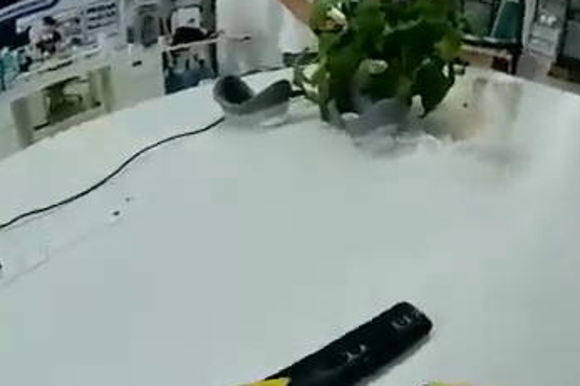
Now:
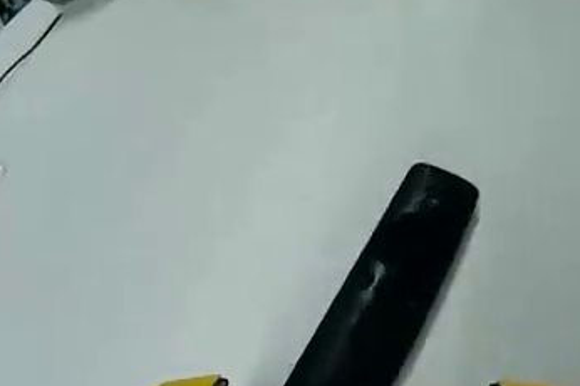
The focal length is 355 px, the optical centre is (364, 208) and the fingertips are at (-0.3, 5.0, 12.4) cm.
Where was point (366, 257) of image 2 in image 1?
[343, 343]
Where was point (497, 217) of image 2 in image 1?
[446, 345]
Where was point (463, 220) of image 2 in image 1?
[413, 339]
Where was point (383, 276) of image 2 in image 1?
[358, 356]
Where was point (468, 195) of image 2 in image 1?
[424, 326]
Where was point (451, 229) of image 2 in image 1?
[407, 336]
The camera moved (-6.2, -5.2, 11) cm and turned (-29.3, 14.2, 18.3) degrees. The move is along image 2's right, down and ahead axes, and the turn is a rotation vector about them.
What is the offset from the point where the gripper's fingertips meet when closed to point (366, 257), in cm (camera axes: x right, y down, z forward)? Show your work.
Same point in image 1: (343, 343)
Lens distortion: too large to triangulate
Depth by eye ≈ 14.9 cm
Right of the camera = (x − centre x) × depth / focal length = (366 − 364) × 14.9 / 355 = 0.1 cm
Down from the camera = (y − centre y) × depth / focal length = (257 − 208) × 14.9 / 355 = 2.1 cm
From the fingertips = (right, down, depth) − fingertips = (0.1, 2.1, 14.9) − (-0.3, 5.0, 12.4) = (0.4, -2.9, 2.5) cm
Would closing now pinch that exact spot? no
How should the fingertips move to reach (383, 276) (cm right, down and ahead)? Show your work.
Same point in image 1: (358, 356)
Lens distortion: too large to triangulate
Depth by eye ≈ 14.3 cm
Right of the camera = (x − centre x) × depth / focal length = (383 − 364) × 14.3 / 355 = 0.8 cm
Down from the camera = (y − centre y) × depth / focal length = (276 − 208) × 14.3 / 355 = 2.7 cm
From the fingertips = (right, down, depth) − fingertips = (0.8, 2.7, 14.3) − (-0.3, 5.0, 12.4) = (1.1, -2.3, 1.9) cm
Would closing now pinch that exact spot? no
